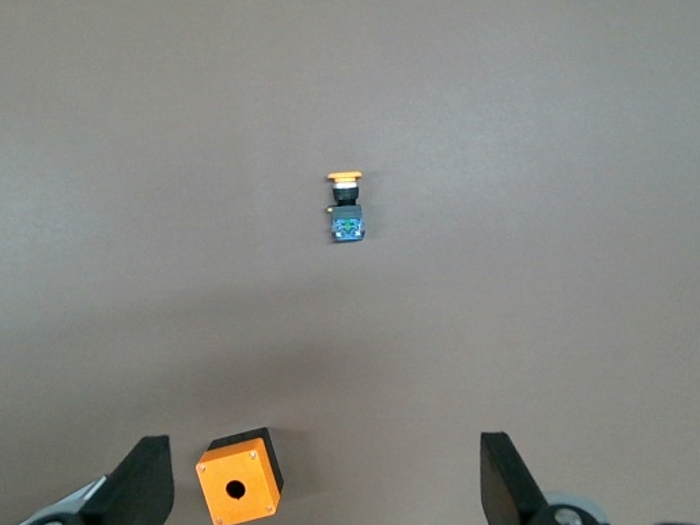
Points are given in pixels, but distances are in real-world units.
pixel (x=521, y=439) / pixel (x=638, y=340) distance = 182 mm.
pixel (x=591, y=71) / pixel (x=7, y=287) distance = 732 mm.
pixel (x=430, y=484) / pixel (x=583, y=357) distance = 241 mm.
pixel (x=430, y=484) depth (from camera) = 641 mm.
depth at pixel (x=638, y=340) = 613 mm.
